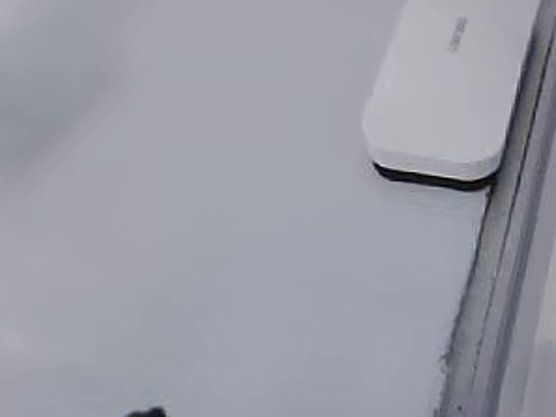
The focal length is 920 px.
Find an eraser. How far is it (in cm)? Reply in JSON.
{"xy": [452, 66], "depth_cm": 40.1}
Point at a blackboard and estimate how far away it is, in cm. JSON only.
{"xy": [188, 309], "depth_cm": 36.9}
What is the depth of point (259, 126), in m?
0.428
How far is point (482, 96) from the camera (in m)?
0.391
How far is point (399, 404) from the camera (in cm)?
33.7
